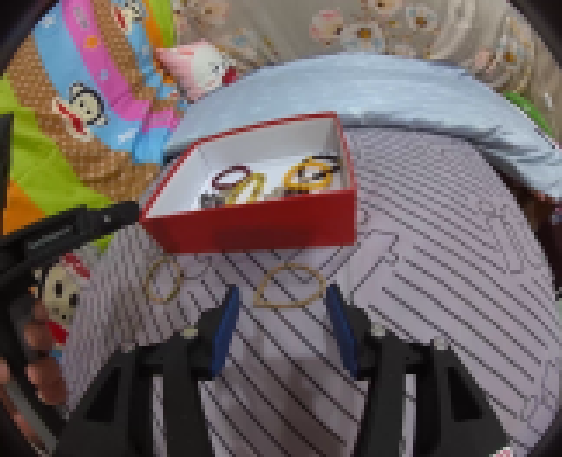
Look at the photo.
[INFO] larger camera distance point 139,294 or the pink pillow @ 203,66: The pink pillow @ 203,66.
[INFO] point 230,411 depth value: 12.9 centimetres.
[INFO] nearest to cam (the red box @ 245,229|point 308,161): The red box @ 245,229.
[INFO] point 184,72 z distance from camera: 66.9 centimetres.
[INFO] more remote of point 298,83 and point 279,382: Point 298,83.
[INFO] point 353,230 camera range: 18.6 centimetres.
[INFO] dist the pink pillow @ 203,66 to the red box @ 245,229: 95.8 centimetres.
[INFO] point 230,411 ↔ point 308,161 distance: 31.4 centimetres.
